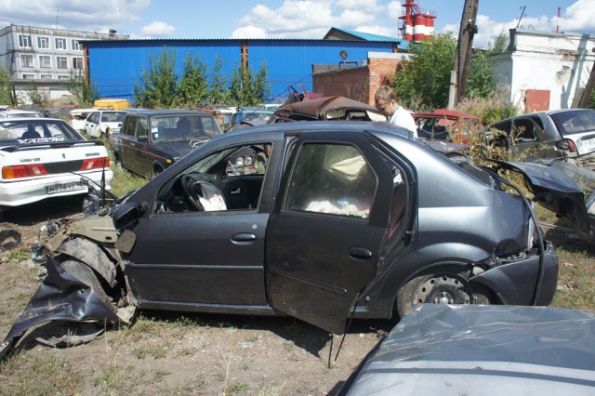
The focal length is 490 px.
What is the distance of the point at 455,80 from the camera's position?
16.0 metres

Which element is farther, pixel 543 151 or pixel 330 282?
pixel 543 151

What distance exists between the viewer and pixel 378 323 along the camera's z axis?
4.25 meters

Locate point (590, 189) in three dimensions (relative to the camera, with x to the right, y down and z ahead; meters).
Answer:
(3.62, -0.11, 6.10)

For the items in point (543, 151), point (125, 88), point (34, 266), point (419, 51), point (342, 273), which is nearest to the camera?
point (342, 273)

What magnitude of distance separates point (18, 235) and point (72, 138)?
2428mm

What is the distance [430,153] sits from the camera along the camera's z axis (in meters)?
3.64

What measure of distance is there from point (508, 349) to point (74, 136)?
27.8 ft

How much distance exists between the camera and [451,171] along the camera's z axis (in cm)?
358

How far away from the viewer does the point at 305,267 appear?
11.6 ft

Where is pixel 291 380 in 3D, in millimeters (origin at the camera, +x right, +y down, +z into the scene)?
(-43, 1295, 3498)

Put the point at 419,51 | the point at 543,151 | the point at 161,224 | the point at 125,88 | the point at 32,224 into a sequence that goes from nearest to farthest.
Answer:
the point at 161,224
the point at 32,224
the point at 543,151
the point at 419,51
the point at 125,88

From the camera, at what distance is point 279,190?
3754mm

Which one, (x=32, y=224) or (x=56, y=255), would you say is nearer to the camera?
(x=56, y=255)

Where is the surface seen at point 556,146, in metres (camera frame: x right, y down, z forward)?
(4.83, -0.96, 9.20)

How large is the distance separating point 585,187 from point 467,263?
11.9ft

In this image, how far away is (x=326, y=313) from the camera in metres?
3.46

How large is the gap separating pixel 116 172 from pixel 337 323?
9.86 meters

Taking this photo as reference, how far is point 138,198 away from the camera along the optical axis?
4238mm

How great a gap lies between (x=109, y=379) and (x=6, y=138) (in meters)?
6.45

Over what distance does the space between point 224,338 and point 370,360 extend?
225 centimetres

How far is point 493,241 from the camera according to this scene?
345cm

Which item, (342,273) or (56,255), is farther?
(56,255)
